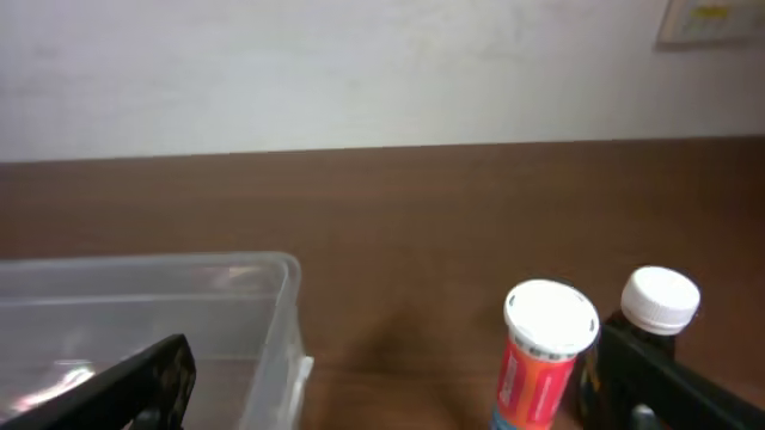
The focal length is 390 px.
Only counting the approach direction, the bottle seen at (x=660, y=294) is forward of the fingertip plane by 3 inches.
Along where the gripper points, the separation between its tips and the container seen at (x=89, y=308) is 6 inches.
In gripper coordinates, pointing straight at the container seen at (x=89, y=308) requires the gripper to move down.
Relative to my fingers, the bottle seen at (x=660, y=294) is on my right.
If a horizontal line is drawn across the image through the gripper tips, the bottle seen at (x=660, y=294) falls above it.
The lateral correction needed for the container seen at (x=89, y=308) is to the left.
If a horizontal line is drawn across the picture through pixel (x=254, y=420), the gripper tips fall above it.
